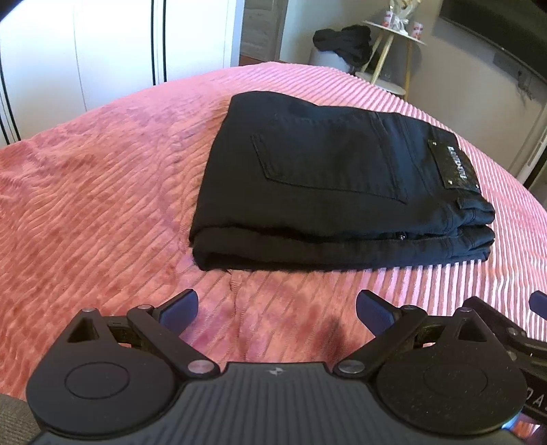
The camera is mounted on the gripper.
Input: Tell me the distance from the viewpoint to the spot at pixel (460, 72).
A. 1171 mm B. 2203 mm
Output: A
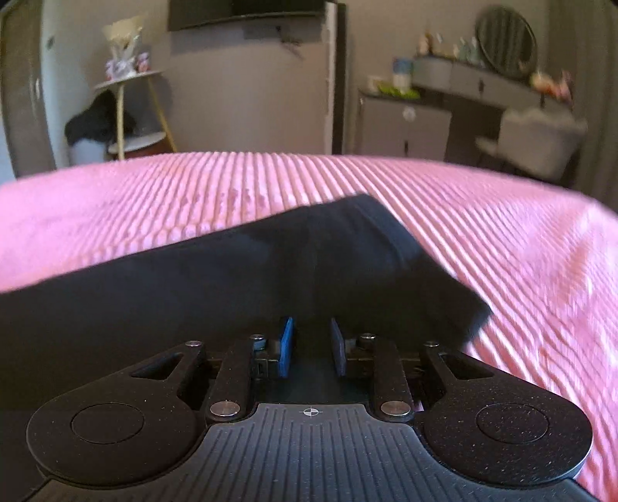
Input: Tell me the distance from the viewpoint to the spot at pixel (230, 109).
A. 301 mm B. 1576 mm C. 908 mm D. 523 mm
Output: B
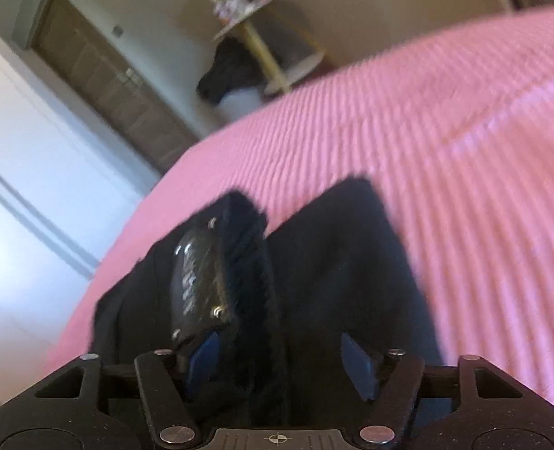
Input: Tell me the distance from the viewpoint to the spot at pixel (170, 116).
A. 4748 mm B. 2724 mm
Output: B
